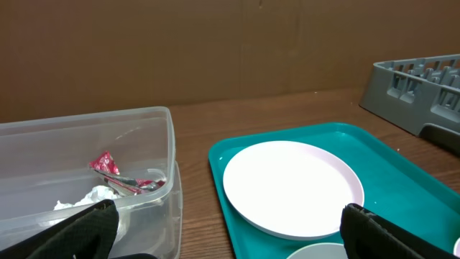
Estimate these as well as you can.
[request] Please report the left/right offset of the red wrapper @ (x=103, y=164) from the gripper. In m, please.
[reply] left: 0.179
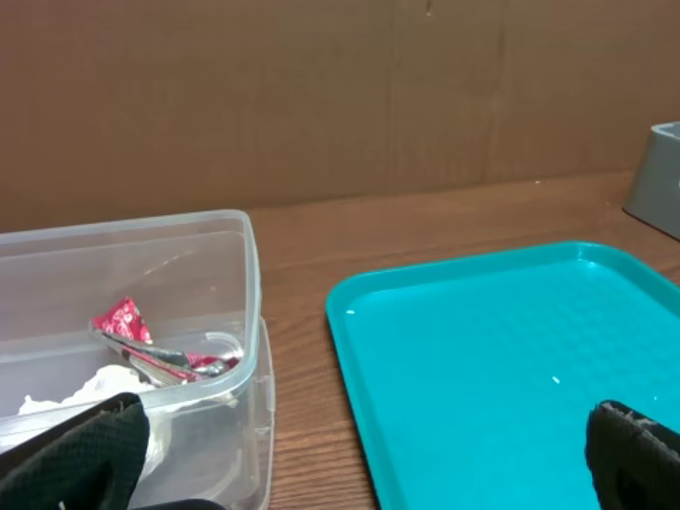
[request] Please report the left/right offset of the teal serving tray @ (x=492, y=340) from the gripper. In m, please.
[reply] right: 0.098
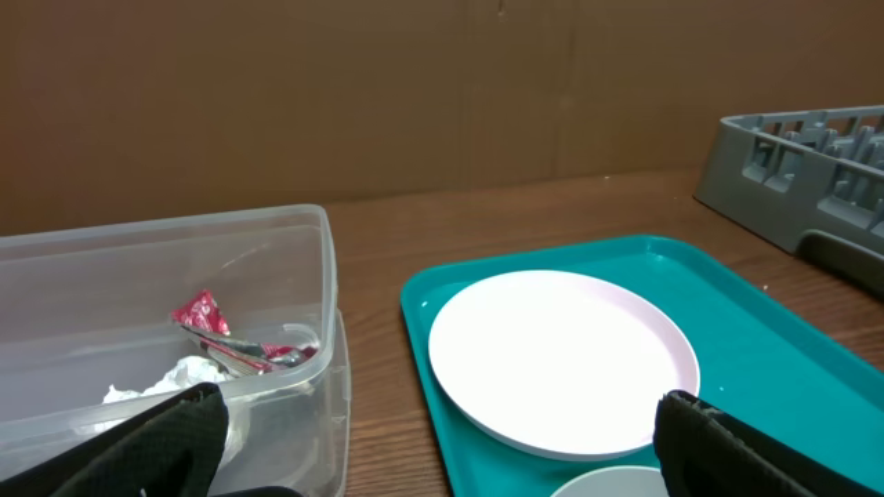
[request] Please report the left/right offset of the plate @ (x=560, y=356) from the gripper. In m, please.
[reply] right: 0.088
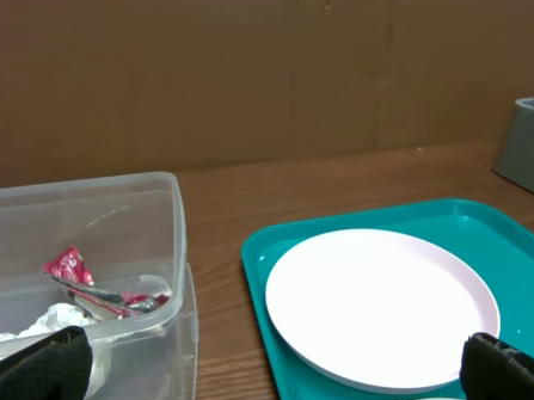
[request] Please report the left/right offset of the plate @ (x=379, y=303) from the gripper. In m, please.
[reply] right: 0.088
